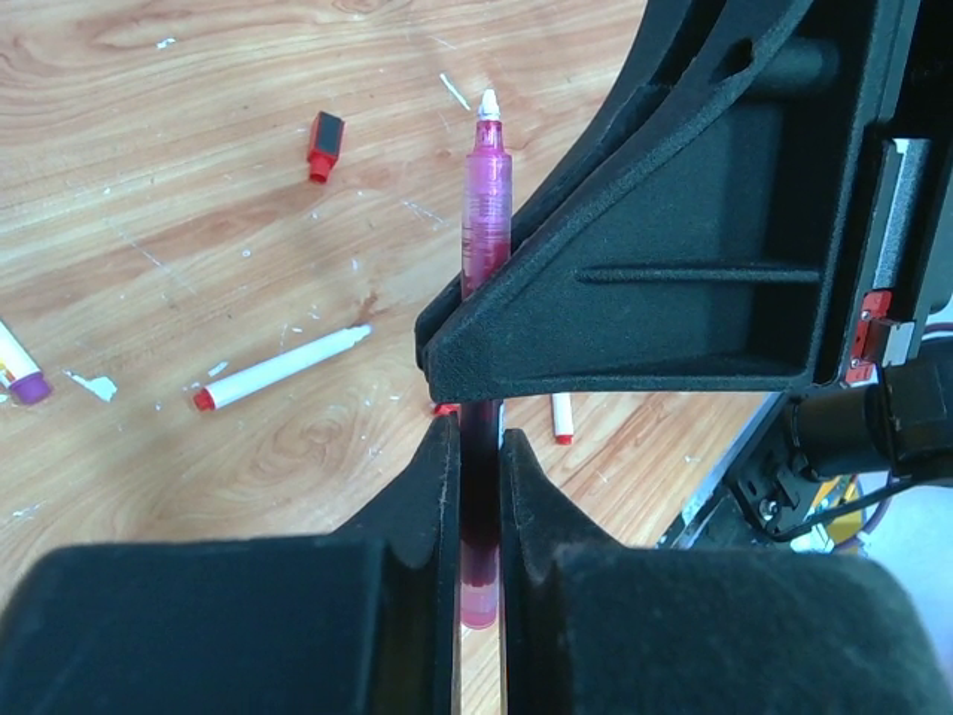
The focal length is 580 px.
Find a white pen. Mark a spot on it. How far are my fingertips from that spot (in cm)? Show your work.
Where the fingertips would meet: at (482, 435), depth ~ 14.9 cm
White pen: at (265, 373), depth ~ 24.2 cm
Ahead = object depth - fingertip depth = 24.2 - 14.9 = 9.3 cm
Right of the fingertips ~ -9.1 cm
Down from the fingertips ~ -1.4 cm
Distance = sqrt(ahead**2 + right**2 + down**2) = sqrt(9.3**2 + (-9.1)**2 + (-1.4)**2) = 13.1 cm
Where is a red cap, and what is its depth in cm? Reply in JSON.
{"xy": [203, 401], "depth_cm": 22.5}
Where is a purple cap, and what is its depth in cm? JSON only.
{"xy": [32, 388], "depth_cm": 19.7}
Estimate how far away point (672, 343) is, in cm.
12.2
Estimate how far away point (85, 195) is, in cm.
22.7
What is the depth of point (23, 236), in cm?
21.2
